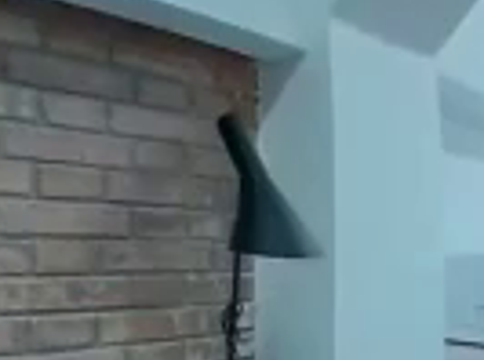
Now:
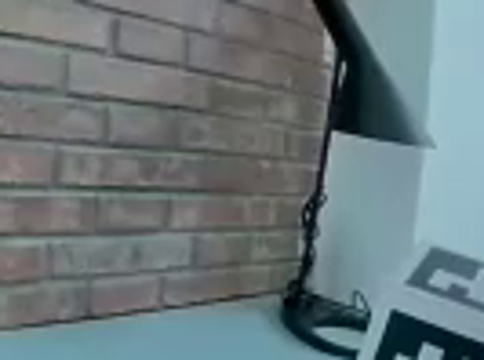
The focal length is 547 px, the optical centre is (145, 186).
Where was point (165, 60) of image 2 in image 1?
[85, 196]
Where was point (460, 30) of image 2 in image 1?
[365, 138]
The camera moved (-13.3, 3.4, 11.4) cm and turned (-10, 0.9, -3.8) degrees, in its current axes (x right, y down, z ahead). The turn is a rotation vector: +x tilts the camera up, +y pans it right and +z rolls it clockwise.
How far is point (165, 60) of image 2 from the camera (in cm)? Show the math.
In image 1: (85, 196)
Lens distortion: small
Corrected for the turn = (85, 196) rotated by (10, -0.9, 3.8) degrees = (78, 95)
Disparity in x = 78 − 165 = -87 px
Pixels from centre = 78 − 145 = -67 px
Depth = (focal length × move right − pixels from centre × move ahead) ÷ disparity = (547 × (-13.3) − (-67) × 11.4) ÷ (-87) = (-7275.1 − (-763.8)) ÷ (-87) = -6511.3 ÷ (-87) = 74.8 cm
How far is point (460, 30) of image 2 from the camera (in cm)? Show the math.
In image 1: (365, 138)
Lens distortion: too large to triangulate
Estimated depth ≈ 85.7 cm
